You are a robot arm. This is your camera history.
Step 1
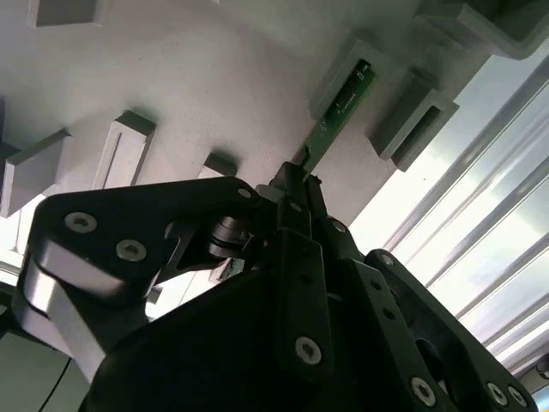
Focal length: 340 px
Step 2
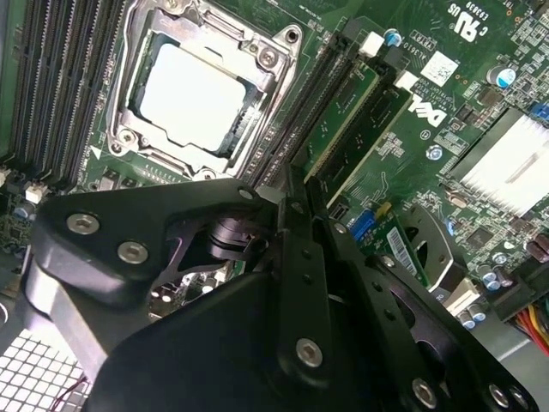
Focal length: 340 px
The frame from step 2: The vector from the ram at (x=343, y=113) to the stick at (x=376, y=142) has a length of 0.8 inches.
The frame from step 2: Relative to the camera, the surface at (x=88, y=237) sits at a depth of 2.8 inches.
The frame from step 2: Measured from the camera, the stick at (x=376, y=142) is 5.7 inches away.
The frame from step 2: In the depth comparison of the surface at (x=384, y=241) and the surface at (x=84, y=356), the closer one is the surface at (x=84, y=356).
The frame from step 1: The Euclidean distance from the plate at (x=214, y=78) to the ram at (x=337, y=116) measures 2.4 inches.
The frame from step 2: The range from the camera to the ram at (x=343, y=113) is 5.9 inches.
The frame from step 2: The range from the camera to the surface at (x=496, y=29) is 5.8 inches.
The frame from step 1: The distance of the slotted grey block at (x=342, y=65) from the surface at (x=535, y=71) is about 3.8 inches.
